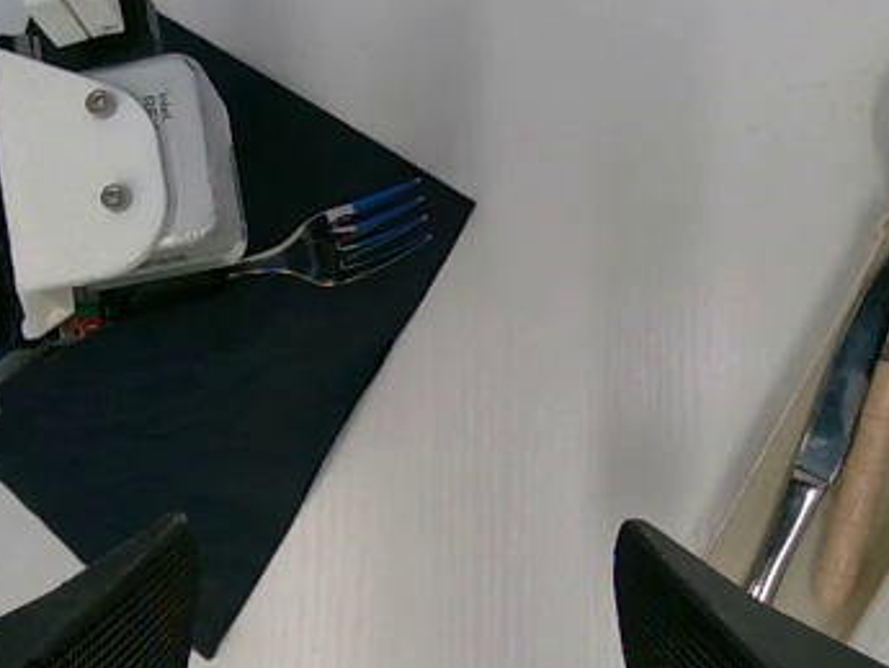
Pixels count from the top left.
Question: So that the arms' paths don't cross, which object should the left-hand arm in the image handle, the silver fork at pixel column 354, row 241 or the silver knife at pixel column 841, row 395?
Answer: the silver fork

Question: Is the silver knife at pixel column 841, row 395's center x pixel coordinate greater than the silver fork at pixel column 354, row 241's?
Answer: yes

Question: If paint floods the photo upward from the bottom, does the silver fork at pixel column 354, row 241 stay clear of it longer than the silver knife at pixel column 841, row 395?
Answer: yes

